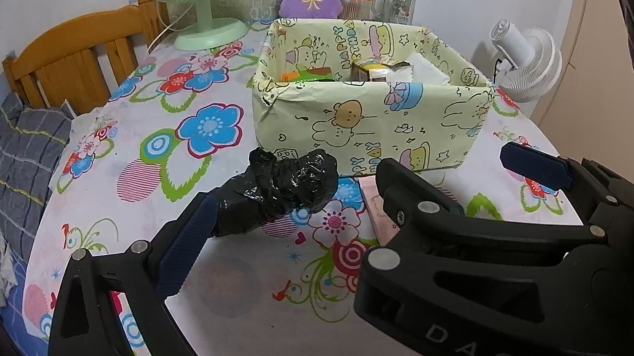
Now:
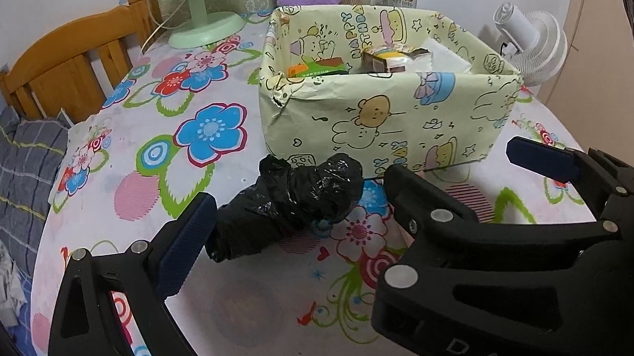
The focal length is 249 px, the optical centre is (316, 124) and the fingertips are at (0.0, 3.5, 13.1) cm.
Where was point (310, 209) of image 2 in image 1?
[289, 195]
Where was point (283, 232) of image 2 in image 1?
[267, 217]
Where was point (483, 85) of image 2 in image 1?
[452, 95]
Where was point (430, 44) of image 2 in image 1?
[415, 58]
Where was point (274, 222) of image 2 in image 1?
[260, 207]
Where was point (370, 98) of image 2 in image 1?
[344, 102]
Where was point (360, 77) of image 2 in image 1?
[336, 83]
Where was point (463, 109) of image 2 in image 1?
[433, 116]
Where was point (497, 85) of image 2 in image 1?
[466, 96]
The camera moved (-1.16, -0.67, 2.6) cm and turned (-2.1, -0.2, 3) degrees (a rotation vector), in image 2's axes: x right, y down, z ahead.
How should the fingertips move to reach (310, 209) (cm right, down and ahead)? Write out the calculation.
Match in image 1: (289, 195)
Lens distortion: small
Corrected for the turn = (289, 195) rotated by (2.1, 0.2, -3) degrees = (294, 186)
Disparity in y = 186 - 209 = -23 px
Pixels from centre = 186 - 124 = 62 px
Depth = (focal length × move down - pixels from centre × move ahead) / disparity = (249 × (-0.67) - 62 × 2.6) / (-23) = (-166.83 - 161.2) / (-23) = -328.03 / (-23) = 14.3 cm
Right of the camera ≈ -0.4 cm
Down from the camera ≈ 5.1 cm
From the fingertips = (right, down, depth) - fingertips = (-0.4, 5.1, 14.3) - (0.0, 3.5, 13.1) = (-0.4, 1.6, 1.2) cm
If I closed now, would that point be between the fingertips? no
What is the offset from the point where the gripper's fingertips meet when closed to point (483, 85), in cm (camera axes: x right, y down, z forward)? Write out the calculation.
Match in image 1: (452, 95)
Lens distortion: too large to triangulate
Estimated depth ≈ 13.8 cm
Right of the camera ≈ 11.2 cm
Down from the camera ≈ -2.7 cm
From the fingertips = (right, down, depth) - fingertips = (11.2, -2.7, 13.8) - (0.0, 3.5, 13.1) = (11.2, -6.2, 0.7) cm
If I closed now, would that point be between the fingertips? no
